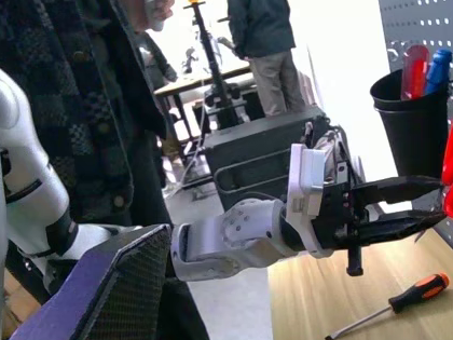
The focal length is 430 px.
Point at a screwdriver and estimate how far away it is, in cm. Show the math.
Location: (431, 285)
Endpoints: (326, 339), (448, 278)
Apparent size = √((448 - 326)² + (339 - 278)²) = 136 px
True size ≈ 17.9 cm
Distance = focal length × true size / apparent size = 430 × 17.9 / 136 = 56.6 cm
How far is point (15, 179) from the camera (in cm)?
33.8
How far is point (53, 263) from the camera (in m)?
0.410
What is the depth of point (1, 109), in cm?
30.9
